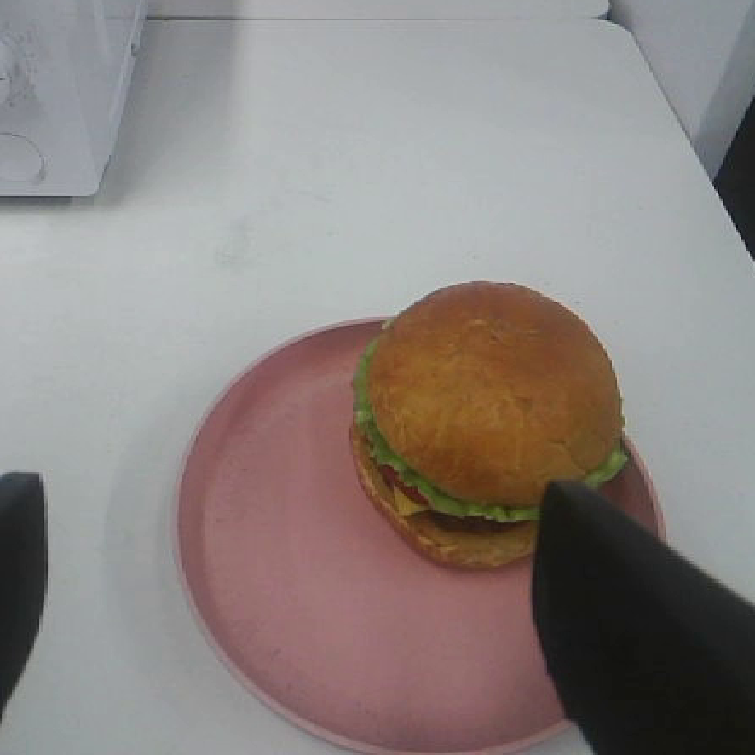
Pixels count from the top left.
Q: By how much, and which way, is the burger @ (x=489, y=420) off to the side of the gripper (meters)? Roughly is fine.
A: right: 0.08
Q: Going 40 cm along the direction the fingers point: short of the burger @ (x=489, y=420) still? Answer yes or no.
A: No
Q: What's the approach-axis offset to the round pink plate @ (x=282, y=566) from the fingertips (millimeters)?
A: 210
